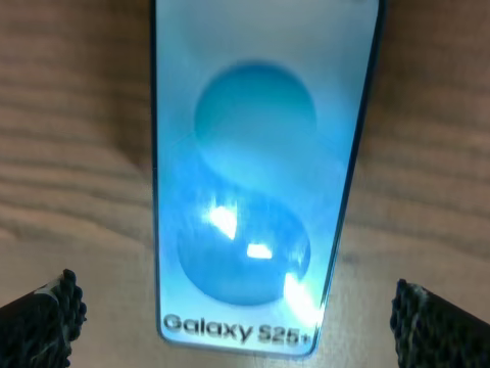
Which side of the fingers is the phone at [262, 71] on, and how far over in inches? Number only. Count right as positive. +0.3
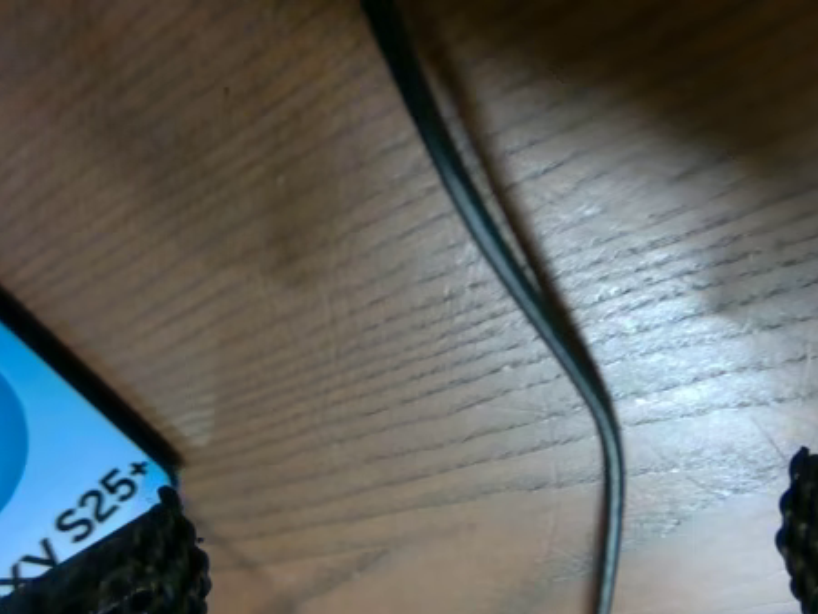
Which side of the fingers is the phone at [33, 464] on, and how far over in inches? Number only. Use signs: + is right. -4.5
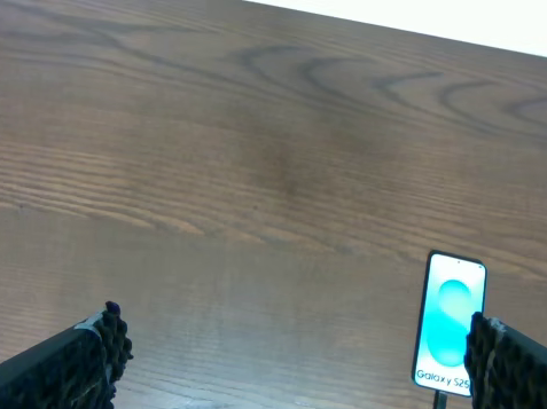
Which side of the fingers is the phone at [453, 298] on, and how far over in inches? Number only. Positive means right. +7.4
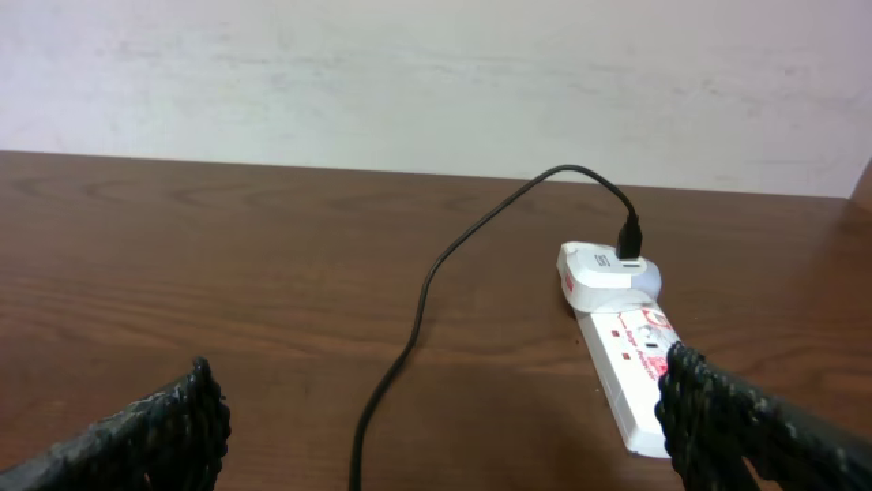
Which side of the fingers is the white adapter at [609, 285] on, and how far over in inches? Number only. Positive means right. +5.2
